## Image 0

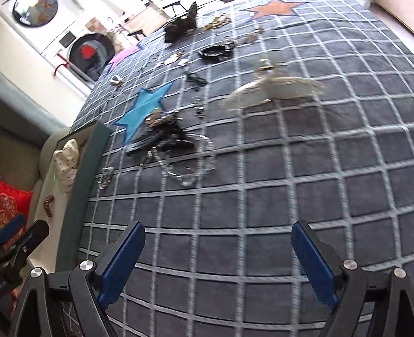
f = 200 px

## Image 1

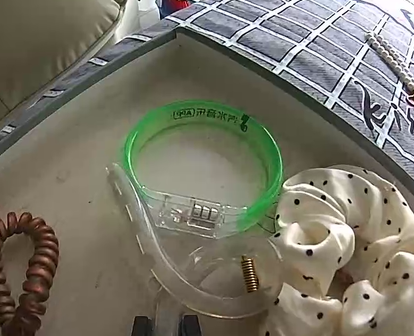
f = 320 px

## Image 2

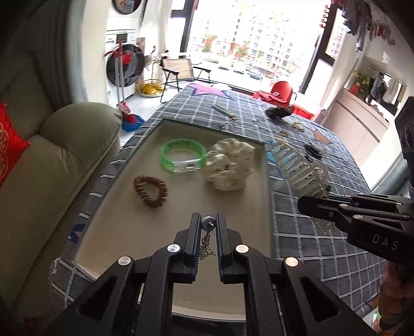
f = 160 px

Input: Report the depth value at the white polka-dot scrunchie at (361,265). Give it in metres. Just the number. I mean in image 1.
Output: 0.114
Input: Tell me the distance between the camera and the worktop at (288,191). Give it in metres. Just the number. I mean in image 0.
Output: 0.152
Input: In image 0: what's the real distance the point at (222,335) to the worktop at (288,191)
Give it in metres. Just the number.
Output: 0.131
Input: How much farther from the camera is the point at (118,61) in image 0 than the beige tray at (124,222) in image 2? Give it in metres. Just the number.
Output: 0.370
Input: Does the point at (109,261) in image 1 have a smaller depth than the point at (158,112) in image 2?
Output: yes
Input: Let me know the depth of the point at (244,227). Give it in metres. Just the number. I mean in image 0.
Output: 0.155
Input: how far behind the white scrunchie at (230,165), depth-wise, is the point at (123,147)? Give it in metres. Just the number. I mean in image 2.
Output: 0.047
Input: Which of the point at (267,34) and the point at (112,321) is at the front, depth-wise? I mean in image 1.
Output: point at (112,321)
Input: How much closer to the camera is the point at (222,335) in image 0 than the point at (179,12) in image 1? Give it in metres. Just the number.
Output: 0.142
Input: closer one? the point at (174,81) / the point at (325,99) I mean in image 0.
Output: point at (325,99)
